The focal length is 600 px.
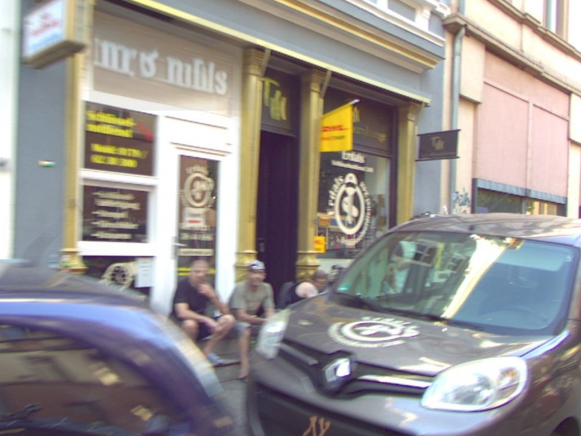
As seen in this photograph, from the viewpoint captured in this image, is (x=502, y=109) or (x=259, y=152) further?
(x=502, y=109)

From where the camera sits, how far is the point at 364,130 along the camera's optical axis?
9.27 m

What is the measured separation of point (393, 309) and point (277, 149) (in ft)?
14.6

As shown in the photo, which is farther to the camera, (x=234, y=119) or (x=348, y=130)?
(x=348, y=130)

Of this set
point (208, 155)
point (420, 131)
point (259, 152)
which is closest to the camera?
point (208, 155)

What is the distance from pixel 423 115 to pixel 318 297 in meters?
6.41

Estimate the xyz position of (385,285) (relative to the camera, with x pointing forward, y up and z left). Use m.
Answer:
(4.36, -0.45, -0.64)

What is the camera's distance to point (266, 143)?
26.9 feet

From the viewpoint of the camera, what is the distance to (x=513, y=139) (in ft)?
41.2

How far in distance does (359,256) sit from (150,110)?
2757 millimetres

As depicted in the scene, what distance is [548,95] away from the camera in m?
14.0

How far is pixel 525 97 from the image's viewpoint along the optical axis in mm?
12971

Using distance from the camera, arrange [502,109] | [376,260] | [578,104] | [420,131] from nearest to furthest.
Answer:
1. [376,260]
2. [420,131]
3. [502,109]
4. [578,104]

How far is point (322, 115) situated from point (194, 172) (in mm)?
1787

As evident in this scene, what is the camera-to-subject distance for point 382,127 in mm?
9723

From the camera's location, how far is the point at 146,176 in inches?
241

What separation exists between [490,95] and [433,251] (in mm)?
7124

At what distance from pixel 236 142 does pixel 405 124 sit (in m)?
3.60

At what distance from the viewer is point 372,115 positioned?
9.33 metres

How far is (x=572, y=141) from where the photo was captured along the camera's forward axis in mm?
15075

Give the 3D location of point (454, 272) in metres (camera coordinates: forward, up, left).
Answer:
(5.60, -0.47, -1.39)

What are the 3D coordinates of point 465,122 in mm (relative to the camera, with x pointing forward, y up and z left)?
(10999, 1526, -2850)
